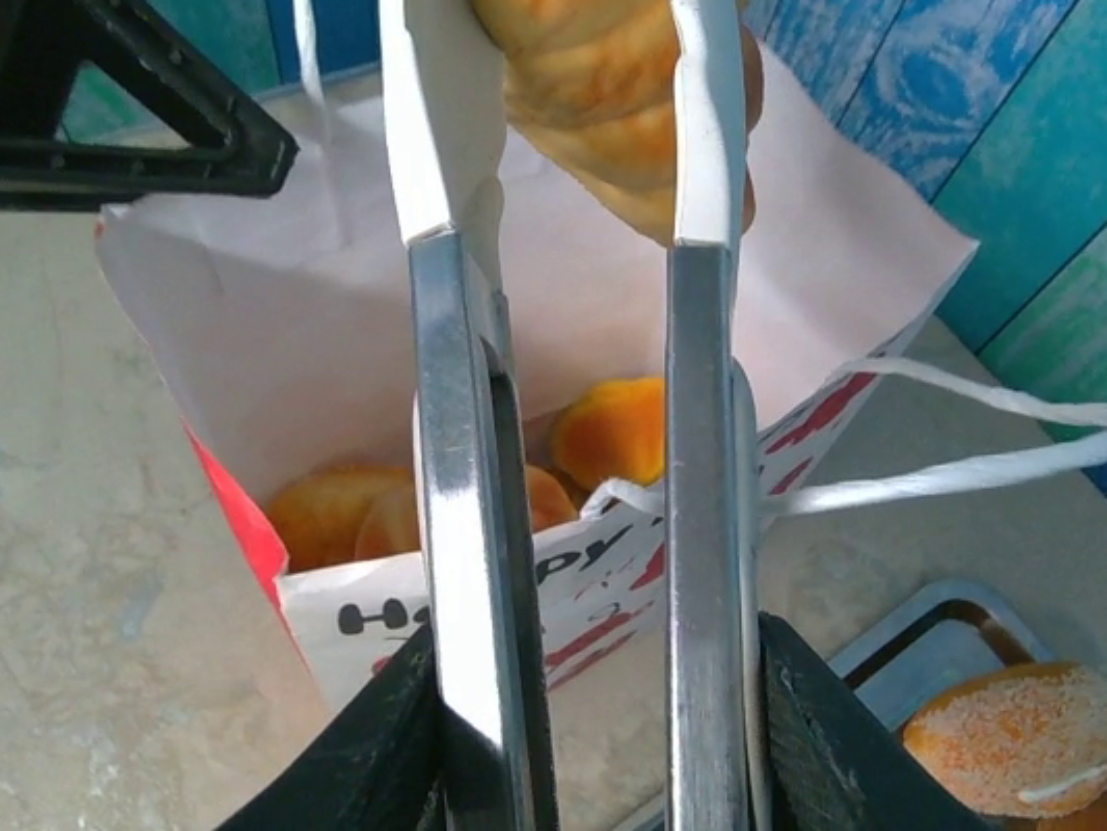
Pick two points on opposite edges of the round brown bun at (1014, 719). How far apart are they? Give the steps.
True size ≈ 6.6 cm
Edges: (1014, 667), (1014, 815)
Size in the image = 815 - 667 = 148 px
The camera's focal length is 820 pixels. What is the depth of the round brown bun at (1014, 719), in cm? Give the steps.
Depth = focal length × true size / size in the image = 820 × 6.6 / 148 = 36.6 cm
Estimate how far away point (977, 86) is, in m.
0.505
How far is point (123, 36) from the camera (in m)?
0.175
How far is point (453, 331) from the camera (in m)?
0.091
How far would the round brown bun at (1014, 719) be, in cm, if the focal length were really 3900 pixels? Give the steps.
Depth = focal length × true size / size in the image = 3900 × 6.6 / 148 = 173.9 cm
